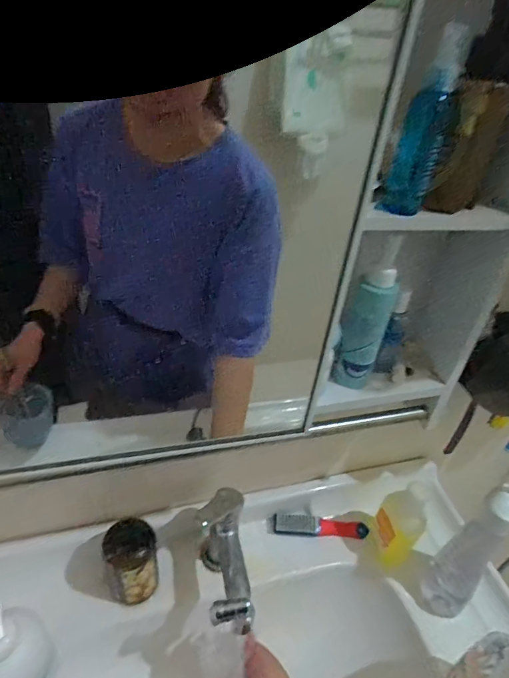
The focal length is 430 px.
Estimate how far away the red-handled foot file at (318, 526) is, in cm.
71.3
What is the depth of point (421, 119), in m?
0.33
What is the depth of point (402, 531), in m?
0.63
